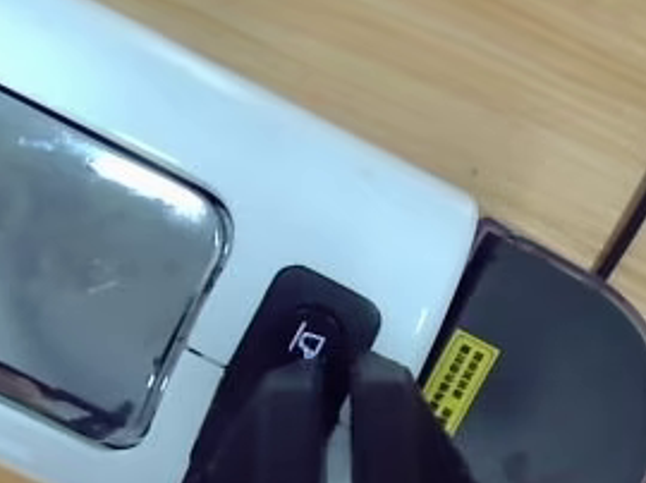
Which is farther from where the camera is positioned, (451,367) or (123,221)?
(451,367)

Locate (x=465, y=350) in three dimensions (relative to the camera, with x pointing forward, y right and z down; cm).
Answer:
(17.4, 3.5, 2.6)

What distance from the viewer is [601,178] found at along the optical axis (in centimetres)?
34.1

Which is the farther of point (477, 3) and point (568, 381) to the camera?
point (477, 3)

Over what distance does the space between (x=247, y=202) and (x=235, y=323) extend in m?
0.02

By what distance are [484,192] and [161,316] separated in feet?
0.80

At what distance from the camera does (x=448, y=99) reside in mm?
346

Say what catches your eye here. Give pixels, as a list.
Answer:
- black button (302, 347)

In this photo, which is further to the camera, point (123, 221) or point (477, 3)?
point (477, 3)

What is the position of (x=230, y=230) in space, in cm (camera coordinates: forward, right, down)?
(12.8, -1.6, -0.2)

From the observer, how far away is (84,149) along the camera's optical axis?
131mm

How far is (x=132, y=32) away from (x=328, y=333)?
75mm

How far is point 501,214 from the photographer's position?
0.34 meters

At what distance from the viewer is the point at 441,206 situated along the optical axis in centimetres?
14.5

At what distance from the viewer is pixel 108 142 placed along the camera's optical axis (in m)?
0.13

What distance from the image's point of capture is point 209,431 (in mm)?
124

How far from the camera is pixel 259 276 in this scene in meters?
0.13

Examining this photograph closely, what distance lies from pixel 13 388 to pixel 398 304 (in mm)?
72
